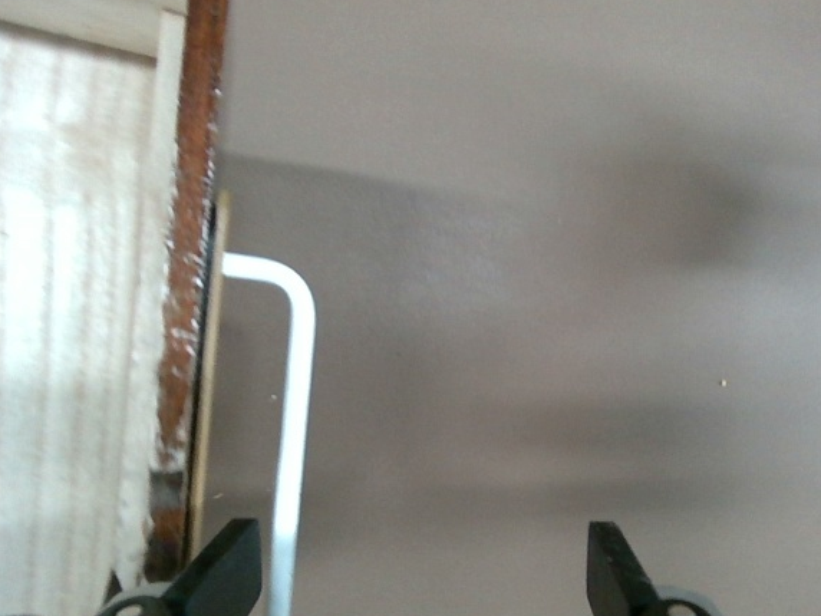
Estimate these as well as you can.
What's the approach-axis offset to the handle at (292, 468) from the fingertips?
156 mm.

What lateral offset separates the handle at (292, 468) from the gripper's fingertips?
87 mm to the left.

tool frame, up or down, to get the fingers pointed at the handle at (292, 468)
Down.

